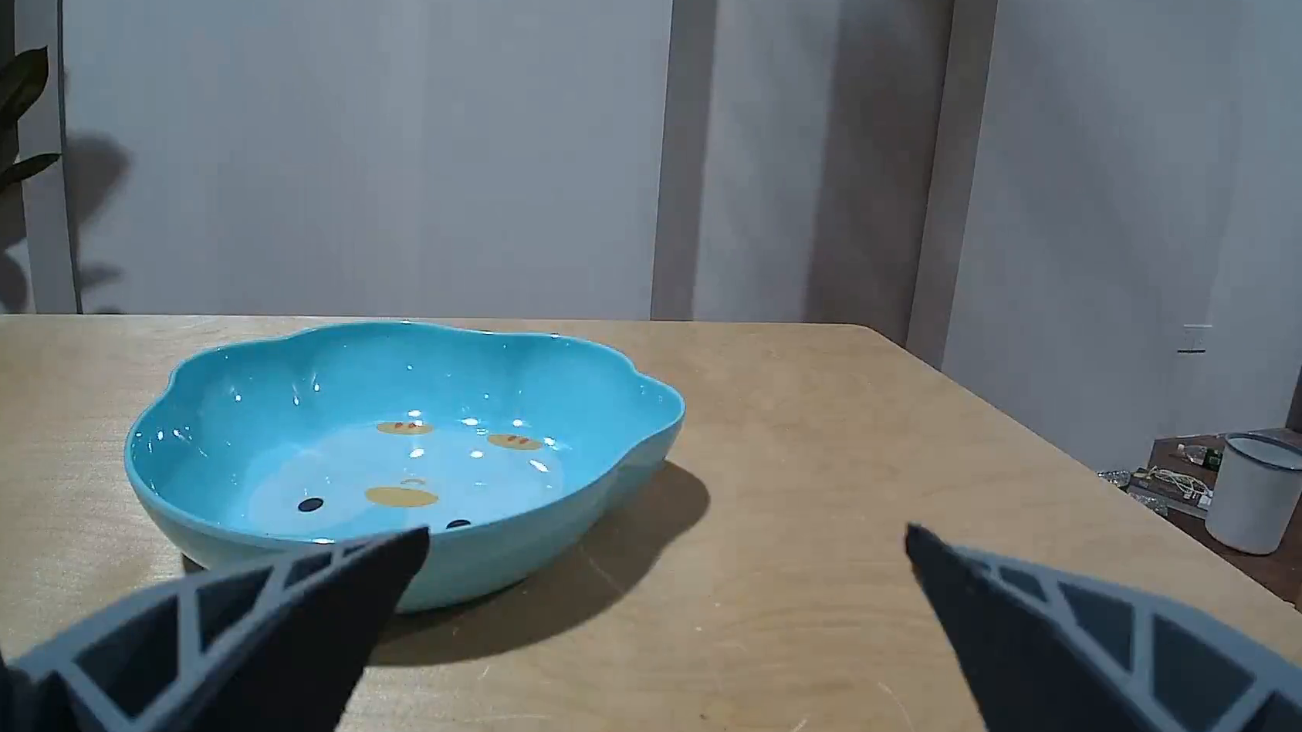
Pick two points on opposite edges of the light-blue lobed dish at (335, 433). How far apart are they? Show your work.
Physical span ~ 20.0 cm
Opposite edges: (126, 441), (637, 487)
Apparent span = sqrt((637 - 126)**2 + (487 - 441)**2) = 513 px
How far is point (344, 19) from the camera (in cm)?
154.4
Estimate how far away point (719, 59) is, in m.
1.77
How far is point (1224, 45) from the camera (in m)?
1.89
